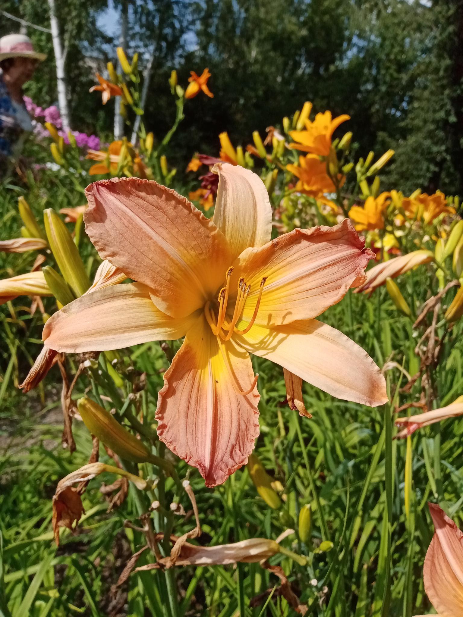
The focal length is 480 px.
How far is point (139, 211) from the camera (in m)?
0.19
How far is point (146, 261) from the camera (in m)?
0.20
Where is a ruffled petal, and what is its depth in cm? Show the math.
Position in the image: (209, 406)
Edge pixels: (202, 316), (215, 485)
Size in the image = √((215 − 202)² + (485 − 316)²) = 169 px
Physical size ≈ 6.8 cm
Depth = focal length × physical size ÷ size in the image = 480 × 6.8 ÷ 169 = 19.3 cm
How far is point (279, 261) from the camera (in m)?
0.22
